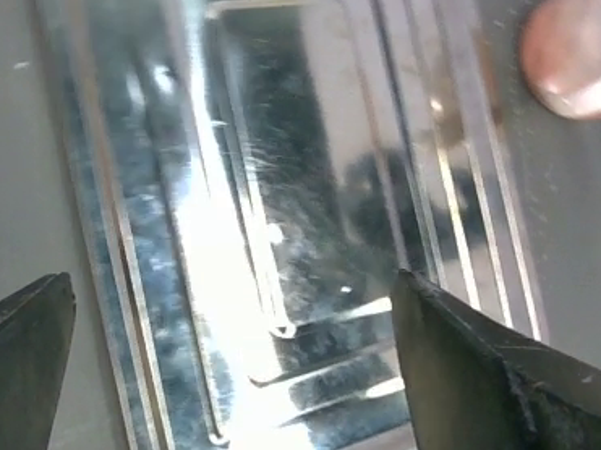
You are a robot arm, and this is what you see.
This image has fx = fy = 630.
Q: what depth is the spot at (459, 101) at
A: 15.7 inches.
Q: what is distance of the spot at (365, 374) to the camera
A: 13.8 inches.
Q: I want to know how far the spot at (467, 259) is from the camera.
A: 15.4 inches.
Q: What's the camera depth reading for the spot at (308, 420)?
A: 13.0 inches.
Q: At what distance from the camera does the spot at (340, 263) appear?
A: 13.7 inches.
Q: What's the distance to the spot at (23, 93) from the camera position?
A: 10.9 inches.
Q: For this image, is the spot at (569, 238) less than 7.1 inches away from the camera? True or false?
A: False.
